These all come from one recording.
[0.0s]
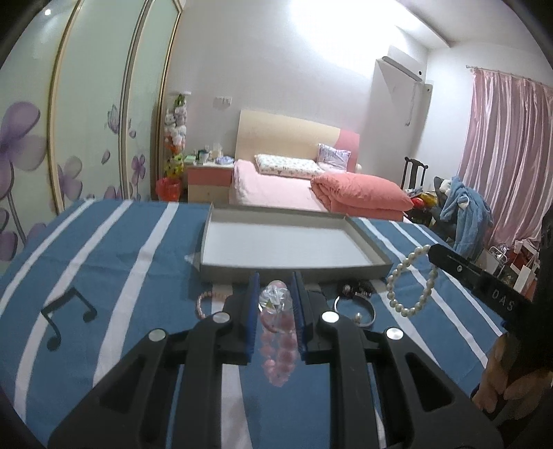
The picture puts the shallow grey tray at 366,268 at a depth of 32.0 centimeters.
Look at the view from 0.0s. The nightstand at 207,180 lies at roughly 194.2 centimeters from the camera.
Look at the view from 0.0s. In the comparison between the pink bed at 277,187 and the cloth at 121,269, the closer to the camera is the cloth.
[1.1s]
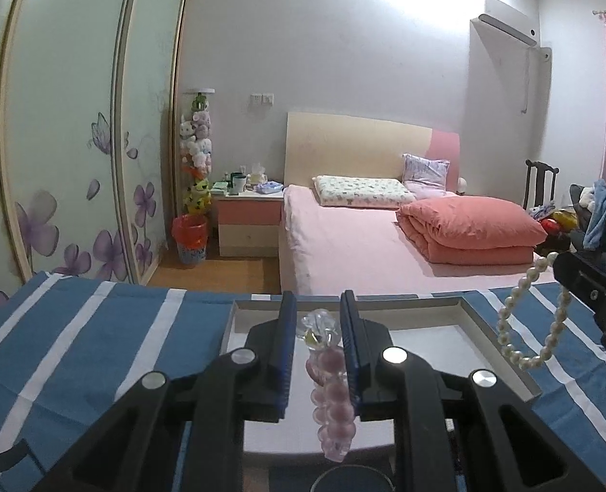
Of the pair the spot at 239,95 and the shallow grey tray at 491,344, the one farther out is the spot at 239,95.
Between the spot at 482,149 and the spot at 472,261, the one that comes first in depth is the spot at 472,261.
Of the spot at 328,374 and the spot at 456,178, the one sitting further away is the spot at 456,178.
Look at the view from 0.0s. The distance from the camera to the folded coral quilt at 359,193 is 131.9 centimeters.
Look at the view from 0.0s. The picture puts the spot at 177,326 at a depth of 20.5 centimeters.
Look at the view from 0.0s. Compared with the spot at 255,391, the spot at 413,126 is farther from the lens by 230.9 centimeters.
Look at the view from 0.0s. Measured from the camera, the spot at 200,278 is 28.2 centimeters away.
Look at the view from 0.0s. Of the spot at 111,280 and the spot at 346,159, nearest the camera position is the spot at 111,280.
